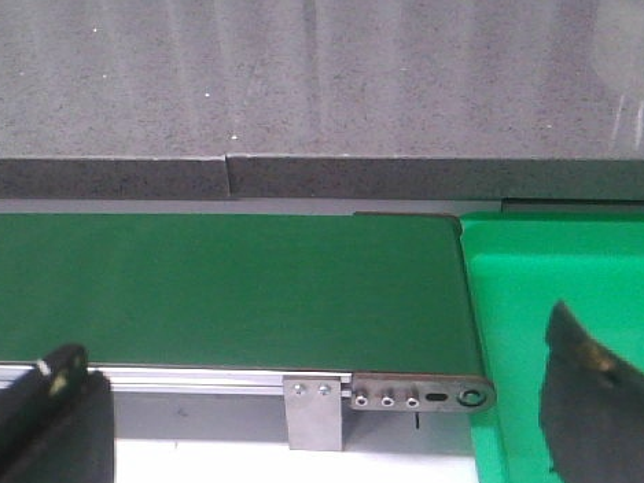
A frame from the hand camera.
Say the depth of the spot at (x=381, y=232). Report lengths in centimeters. No need to be exact. -> 49 cm.
Say the depth of the spot at (x=437, y=195). Report lengths in centimeters. No need to be exact. -> 54 cm.
Say the depth of the spot at (x=382, y=229). Report lengths in centimeters. No need to be exact. -> 49 cm.
Say the depth of the spot at (x=102, y=206). Report lengths in centimeters. No need to be exact. -> 56 cm.
Say the depth of the spot at (x=153, y=369). Report lengths in centimeters. No need to be exact. -> 40 cm.
Say the depth of the spot at (x=190, y=328). Report lengths in centimeters. No need to be exact. -> 42 cm.
how about the spot at (x=356, y=332), is it farther than 30 cm from the camera -> Yes.
Any idea how far the spot at (x=102, y=206) is from the spot at (x=190, y=328)? Report lengths in centimeters. No need to be exact. -> 19 cm.
